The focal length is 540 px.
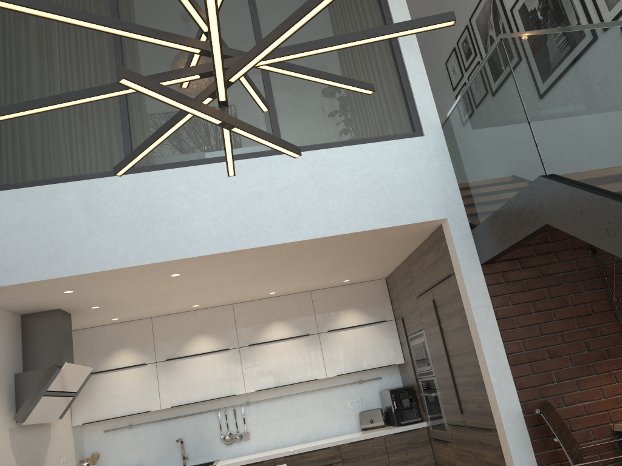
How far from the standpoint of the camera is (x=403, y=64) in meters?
4.50

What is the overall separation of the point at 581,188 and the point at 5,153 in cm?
385

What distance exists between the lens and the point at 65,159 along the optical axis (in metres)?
4.00

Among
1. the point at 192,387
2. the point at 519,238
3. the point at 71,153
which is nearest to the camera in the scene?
the point at 519,238

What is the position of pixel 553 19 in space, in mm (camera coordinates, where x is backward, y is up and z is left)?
(-4606, 1831, -2070)

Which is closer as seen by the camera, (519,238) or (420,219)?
(519,238)

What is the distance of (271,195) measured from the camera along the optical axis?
401 centimetres

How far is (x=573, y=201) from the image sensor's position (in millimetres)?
2817

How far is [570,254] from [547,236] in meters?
0.21

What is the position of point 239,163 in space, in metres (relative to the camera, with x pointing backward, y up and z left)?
(-4.07, 0.53, 0.54)

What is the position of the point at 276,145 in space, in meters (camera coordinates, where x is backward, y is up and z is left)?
(-1.45, 0.24, 0.09)

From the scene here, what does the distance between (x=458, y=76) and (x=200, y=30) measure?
5669mm

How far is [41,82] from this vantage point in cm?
417

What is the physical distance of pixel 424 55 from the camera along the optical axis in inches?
294

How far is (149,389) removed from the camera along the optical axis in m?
5.49

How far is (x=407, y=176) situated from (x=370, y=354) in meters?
2.39

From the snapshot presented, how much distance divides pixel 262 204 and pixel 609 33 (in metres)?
2.41

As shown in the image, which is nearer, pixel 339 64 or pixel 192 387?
pixel 339 64

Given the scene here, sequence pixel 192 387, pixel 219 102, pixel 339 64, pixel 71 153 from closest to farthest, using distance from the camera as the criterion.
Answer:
pixel 219 102 < pixel 71 153 < pixel 339 64 < pixel 192 387

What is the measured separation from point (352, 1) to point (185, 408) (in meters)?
4.38

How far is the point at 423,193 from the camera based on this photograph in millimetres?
4134

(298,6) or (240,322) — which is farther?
(240,322)

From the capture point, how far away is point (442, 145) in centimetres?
427
